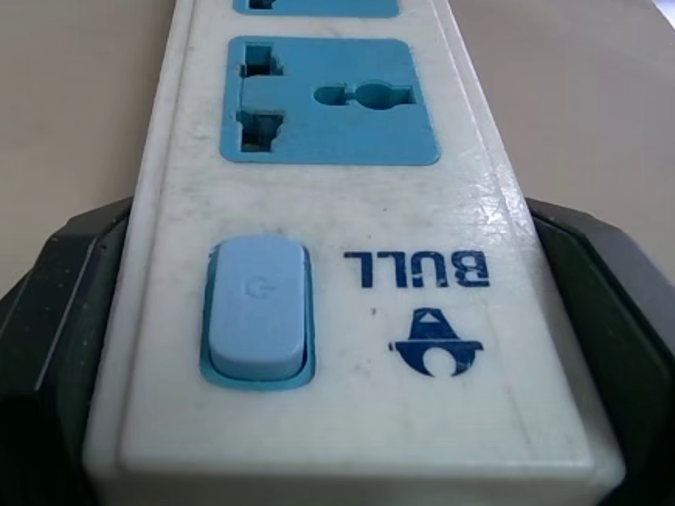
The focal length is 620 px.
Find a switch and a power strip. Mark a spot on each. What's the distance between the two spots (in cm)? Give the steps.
Switch: at (256, 325), depth ~ 6.8 cm
Power strip: at (343, 345), depth ~ 7.0 cm
Offset across the image ~ 1.0 cm
Depth offset = 7.0 - 6.8 = 0.2 cm
Straight-line distance = sqrt(offset across the image**2 + depth offset**2) = sqrt(1.0**2 + 0.2**2) = 1.0 cm
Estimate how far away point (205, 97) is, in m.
0.104
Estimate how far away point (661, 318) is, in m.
0.064
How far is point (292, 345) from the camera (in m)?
0.067
